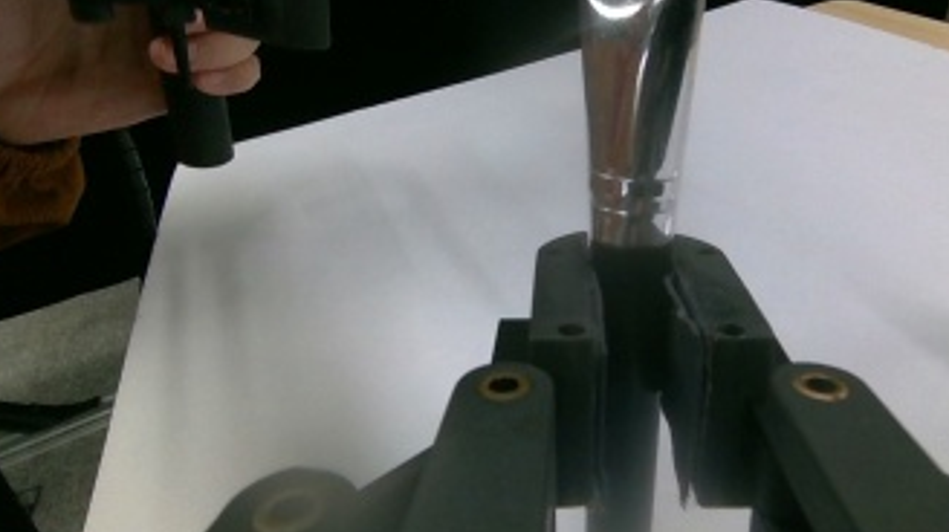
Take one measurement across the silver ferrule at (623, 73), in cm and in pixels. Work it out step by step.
Real size ≈ 1.2 cm
Edge pixels: (585, 73), (690, 73)
Size in the image = 690 - 585 = 105 px
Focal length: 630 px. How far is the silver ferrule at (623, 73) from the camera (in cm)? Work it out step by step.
Depth = focal length × real size / size in the image = 630 × 1.2 / 105 = 7.2 cm
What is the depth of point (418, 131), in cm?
43.0
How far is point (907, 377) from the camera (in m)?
0.209
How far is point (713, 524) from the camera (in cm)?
17.8
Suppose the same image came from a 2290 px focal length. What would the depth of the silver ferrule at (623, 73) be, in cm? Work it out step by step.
Depth = focal length × real size / size in the image = 2290 × 1.2 / 105 = 26.2 cm
